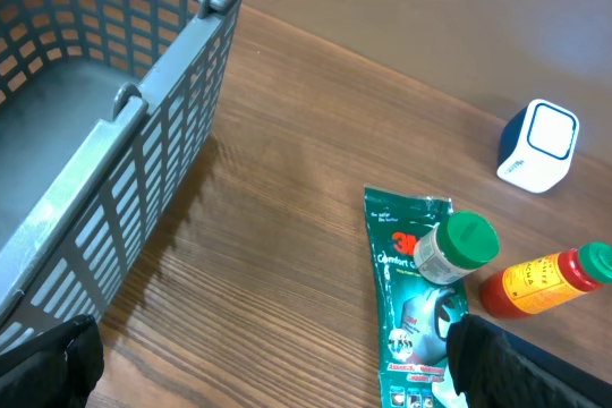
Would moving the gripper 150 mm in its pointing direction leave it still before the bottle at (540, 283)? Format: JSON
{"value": true}
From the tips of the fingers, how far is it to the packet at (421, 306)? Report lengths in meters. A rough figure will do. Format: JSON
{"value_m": 0.40}
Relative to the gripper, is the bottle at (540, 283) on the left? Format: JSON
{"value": false}
